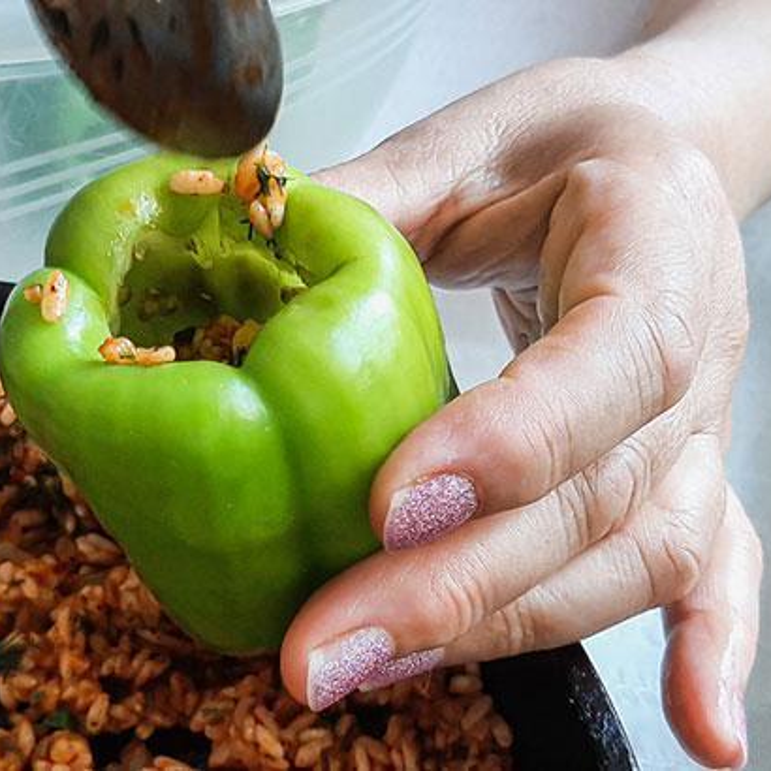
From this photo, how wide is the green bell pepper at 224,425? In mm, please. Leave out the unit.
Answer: 75
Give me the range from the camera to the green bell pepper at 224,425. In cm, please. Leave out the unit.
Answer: 39.2
